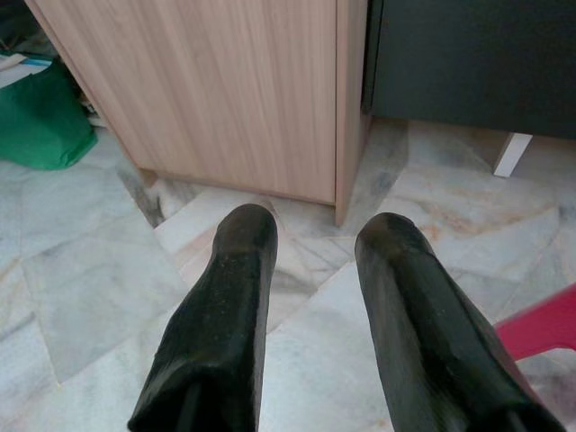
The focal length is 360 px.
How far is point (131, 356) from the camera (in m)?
0.759
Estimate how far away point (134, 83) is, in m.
0.720
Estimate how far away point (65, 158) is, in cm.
110.5
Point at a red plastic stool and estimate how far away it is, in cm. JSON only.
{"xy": [544, 328], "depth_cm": 39.8}
